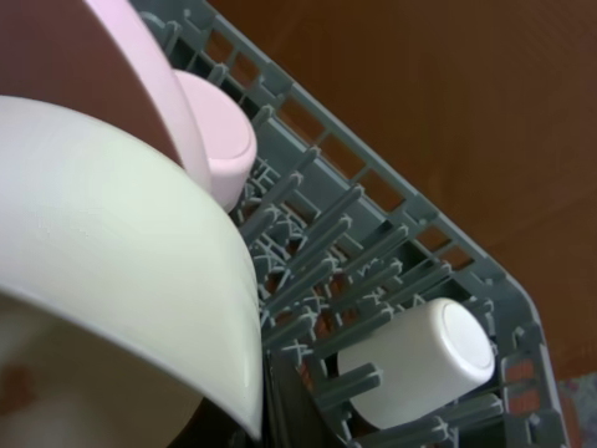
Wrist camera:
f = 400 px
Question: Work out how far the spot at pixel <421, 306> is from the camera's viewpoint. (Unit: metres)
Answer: 0.28 m

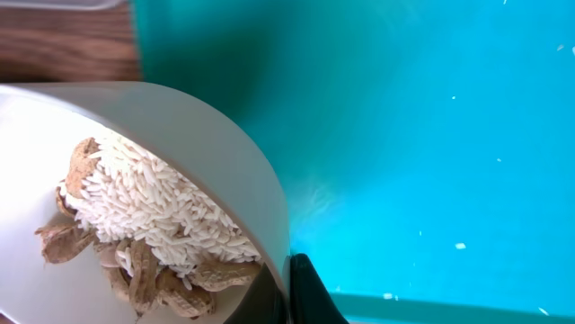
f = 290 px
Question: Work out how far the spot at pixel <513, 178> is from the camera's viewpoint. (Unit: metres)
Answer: 0.19 m

